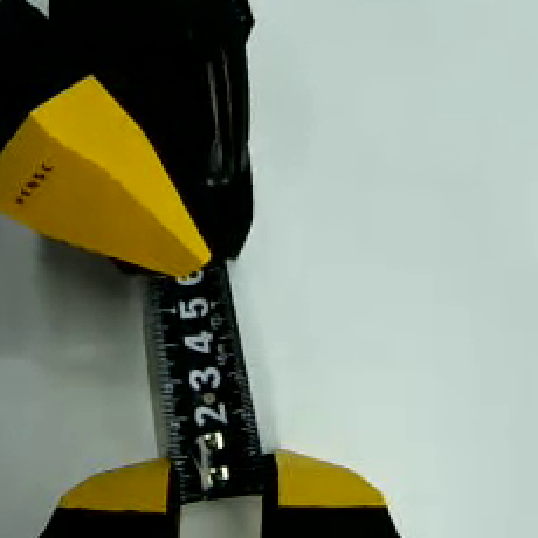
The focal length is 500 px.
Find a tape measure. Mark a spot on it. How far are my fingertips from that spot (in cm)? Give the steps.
Where the fingertips would meet: at (238, 438), depth ≈ 12.5 cm
Tape measure: at (204, 405), depth ≈ 11.3 cm
Ahead = object depth - fingertip depth = 11.3 - 12.5 = -1.2 cm
Right of the fingertips ≈ -0.9 cm
Down from the fingertips ≈ -1.5 cm
Total distance = √(ahead² + right² + down²) = √((-1.2)² + (-0.9)² + (-1.5)²) = 2.1 cm
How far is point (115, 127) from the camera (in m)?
0.102
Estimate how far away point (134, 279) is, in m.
0.154
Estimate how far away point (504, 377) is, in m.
0.136
